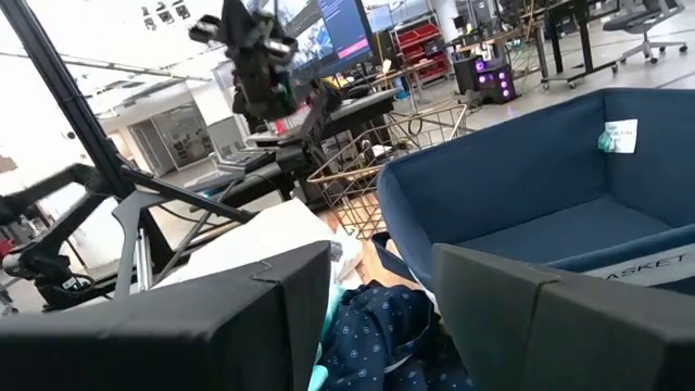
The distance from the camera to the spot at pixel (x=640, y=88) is 36.0 centimetres.
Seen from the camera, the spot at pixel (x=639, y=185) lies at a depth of 37.9 centimetres.
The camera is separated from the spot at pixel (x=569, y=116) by 41.6 centimetres.
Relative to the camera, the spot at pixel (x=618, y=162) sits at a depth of 40.1 centimetres.
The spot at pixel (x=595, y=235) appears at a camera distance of 37.9 centimetres.
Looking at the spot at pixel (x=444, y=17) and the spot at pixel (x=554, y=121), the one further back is the spot at pixel (x=444, y=17).
